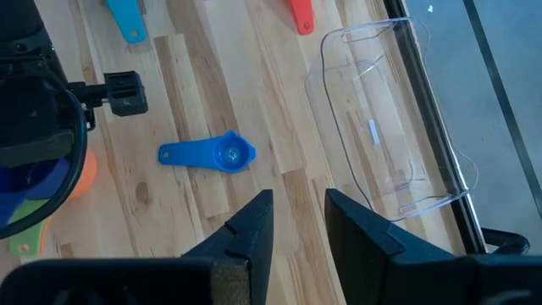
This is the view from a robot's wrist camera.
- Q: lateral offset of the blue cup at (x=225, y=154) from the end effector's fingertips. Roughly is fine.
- 8 cm left
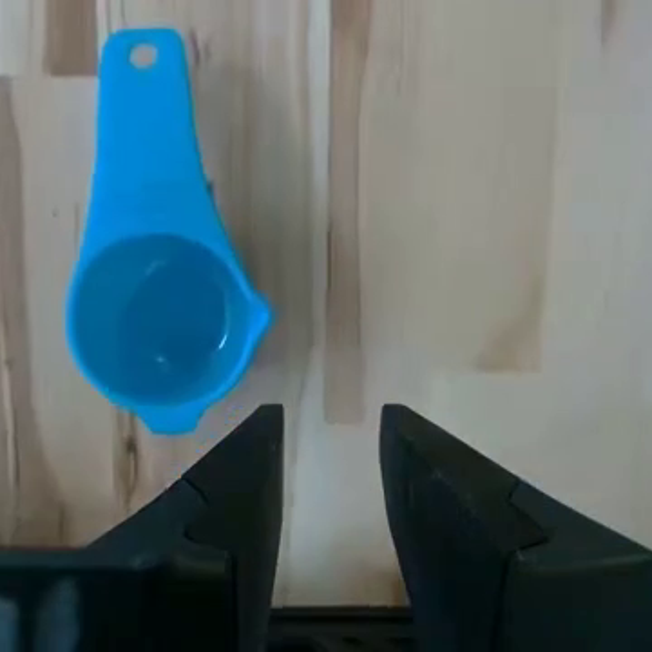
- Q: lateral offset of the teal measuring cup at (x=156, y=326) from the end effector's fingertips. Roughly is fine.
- 6 cm left
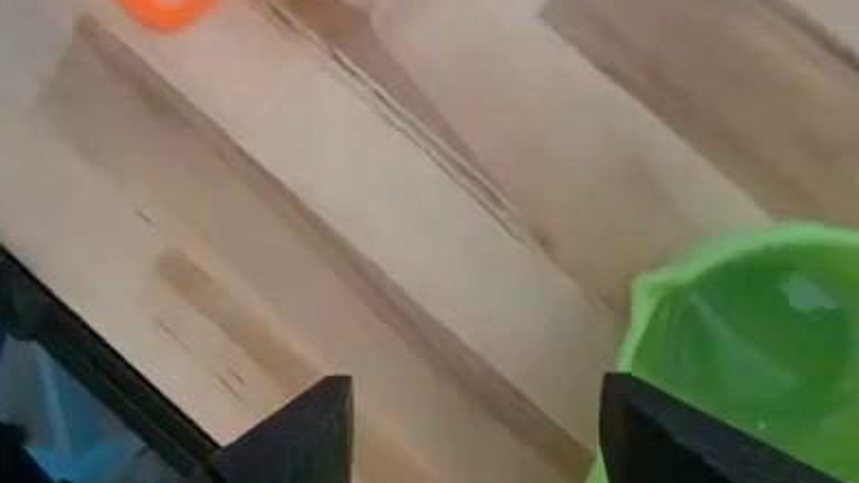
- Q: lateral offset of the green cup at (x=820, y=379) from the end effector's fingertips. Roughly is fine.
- 10 cm right
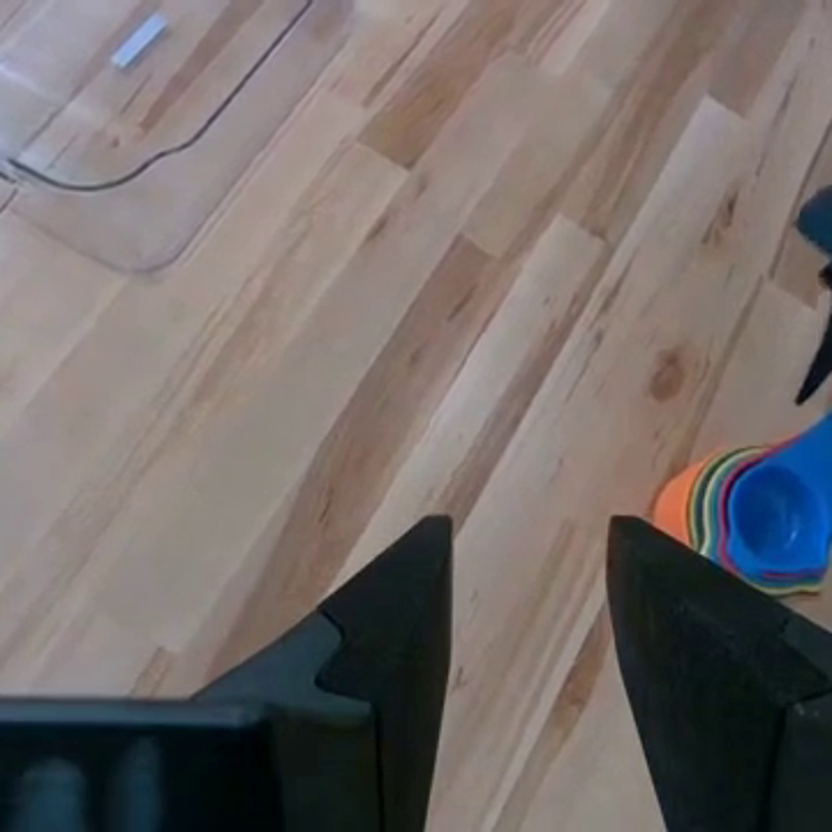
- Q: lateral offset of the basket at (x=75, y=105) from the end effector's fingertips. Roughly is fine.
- 24 cm left
